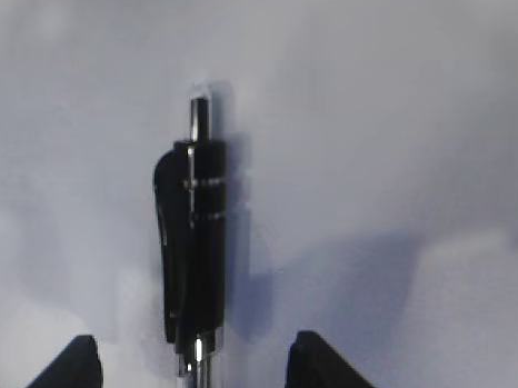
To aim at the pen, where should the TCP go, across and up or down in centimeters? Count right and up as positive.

+0.1, +0.4

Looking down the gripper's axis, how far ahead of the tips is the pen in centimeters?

0.5

